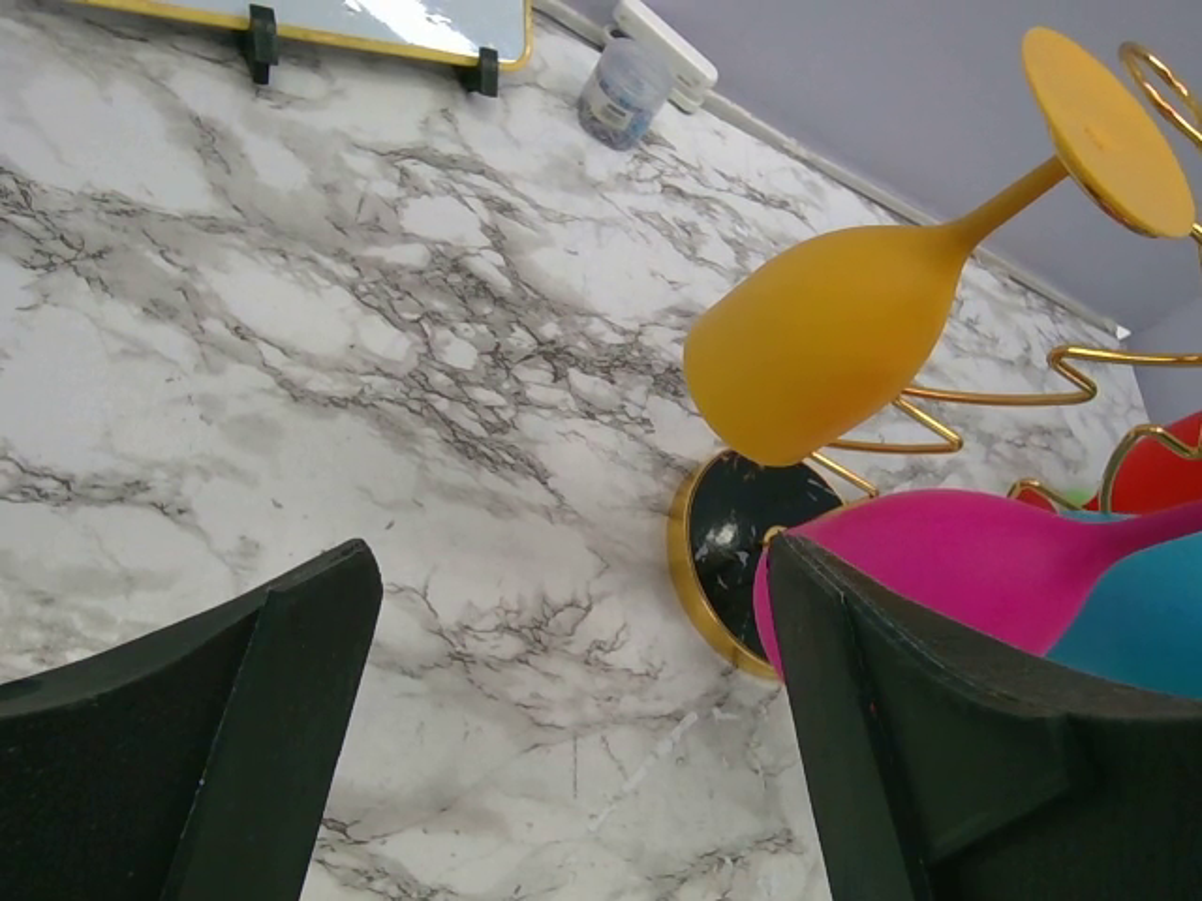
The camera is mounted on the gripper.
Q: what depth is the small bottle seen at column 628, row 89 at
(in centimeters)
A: Approximately 54 centimeters.
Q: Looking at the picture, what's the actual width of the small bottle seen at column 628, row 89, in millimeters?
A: Approximately 56 millimeters.
